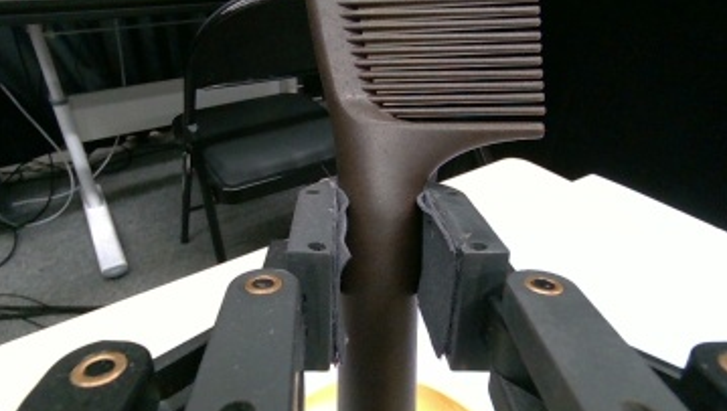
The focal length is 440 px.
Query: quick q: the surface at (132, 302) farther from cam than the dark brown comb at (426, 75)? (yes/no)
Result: yes
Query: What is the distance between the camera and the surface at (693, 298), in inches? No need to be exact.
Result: 13 in
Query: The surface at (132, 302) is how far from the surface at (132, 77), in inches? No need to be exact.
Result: 58 in
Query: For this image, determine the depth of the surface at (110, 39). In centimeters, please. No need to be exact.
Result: 148 cm
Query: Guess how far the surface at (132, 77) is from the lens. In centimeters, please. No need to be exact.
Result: 155 cm
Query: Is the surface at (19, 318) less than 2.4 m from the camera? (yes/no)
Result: yes
